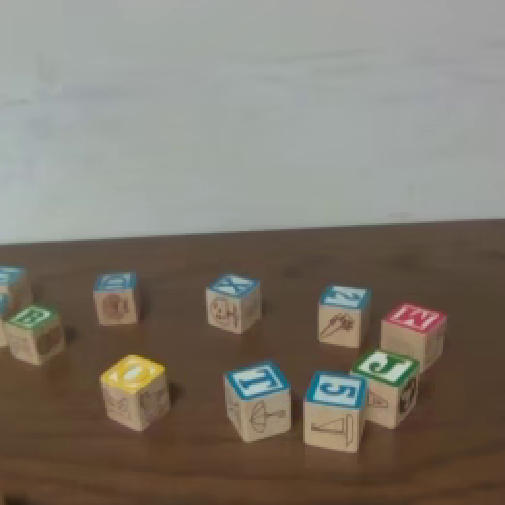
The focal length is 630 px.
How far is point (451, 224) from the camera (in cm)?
58.7
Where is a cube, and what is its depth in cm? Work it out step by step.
Pixel: (335, 399)
Edge pixels: (329, 447), (338, 374)
Span in pixels = √((338 - 329)² + (447 - 374)²) = 74 px
Real span ≈ 4.1 cm
Distance = focal length · real span / span in pixels = 630 · 4.1 / 74 = 34.9 cm
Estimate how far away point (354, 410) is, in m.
0.331
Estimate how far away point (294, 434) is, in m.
0.363
